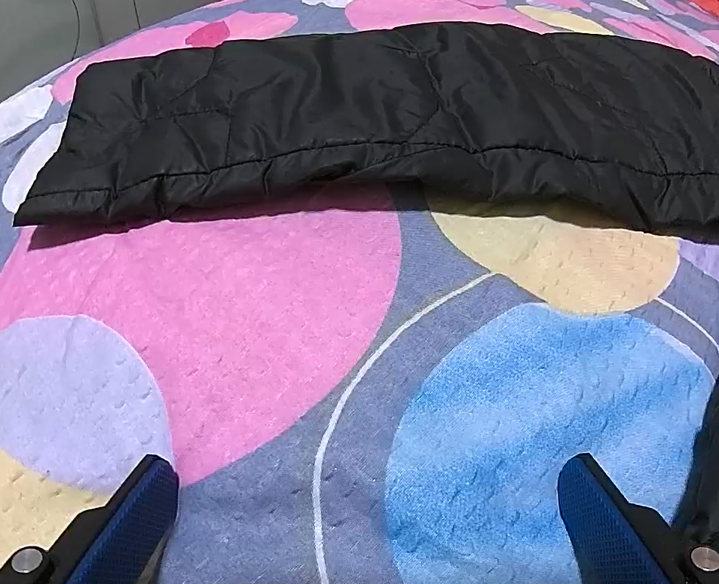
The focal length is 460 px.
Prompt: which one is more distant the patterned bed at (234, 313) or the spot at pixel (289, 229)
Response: The farther one is the spot at pixel (289, 229).

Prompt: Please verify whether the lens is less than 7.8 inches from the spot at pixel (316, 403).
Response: yep

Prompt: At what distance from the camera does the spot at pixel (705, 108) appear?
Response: Depth: 175 millimetres.

